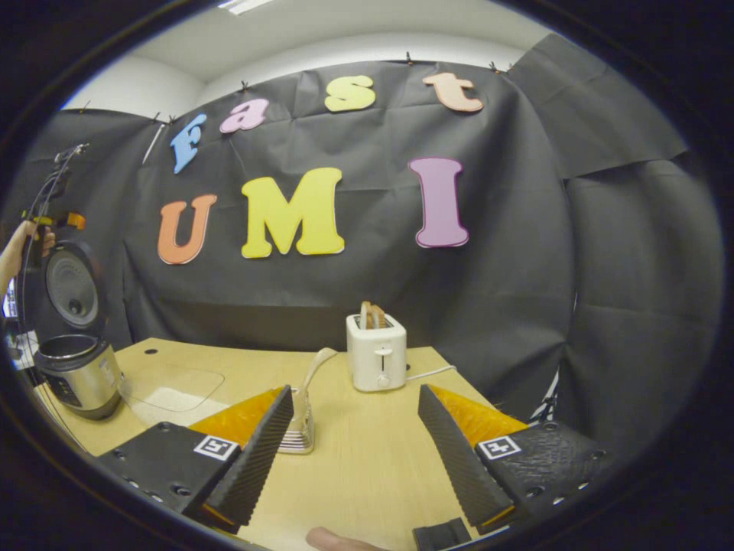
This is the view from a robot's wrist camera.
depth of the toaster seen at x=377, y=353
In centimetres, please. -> From the lens, the toaster seen at x=377, y=353 is about 49.6 centimetres away.
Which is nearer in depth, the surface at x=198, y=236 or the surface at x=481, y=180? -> Out of the surface at x=198, y=236 and the surface at x=481, y=180, closest to the camera is the surface at x=481, y=180.
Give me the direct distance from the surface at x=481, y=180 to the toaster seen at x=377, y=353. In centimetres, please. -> The distance separating the surface at x=481, y=180 and the toaster seen at x=377, y=353 is roughly 63.2 centimetres.
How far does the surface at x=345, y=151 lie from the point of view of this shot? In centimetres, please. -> The surface at x=345, y=151 lies at roughly 74.2 centimetres from the camera.
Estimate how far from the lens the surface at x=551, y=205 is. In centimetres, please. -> The range from the camera to the surface at x=551, y=205 is 61.0 centimetres.
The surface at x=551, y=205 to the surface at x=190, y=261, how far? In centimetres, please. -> In the real scene, the surface at x=551, y=205 and the surface at x=190, y=261 are separated by 127.1 centimetres, point to point.
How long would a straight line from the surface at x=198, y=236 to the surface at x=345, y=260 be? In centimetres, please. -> As the crow flies, the surface at x=198, y=236 to the surface at x=345, y=260 is 58.8 centimetres.
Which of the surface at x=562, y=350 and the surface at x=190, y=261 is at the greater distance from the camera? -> Of the surface at x=562, y=350 and the surface at x=190, y=261, the camera is farther from the surface at x=190, y=261.
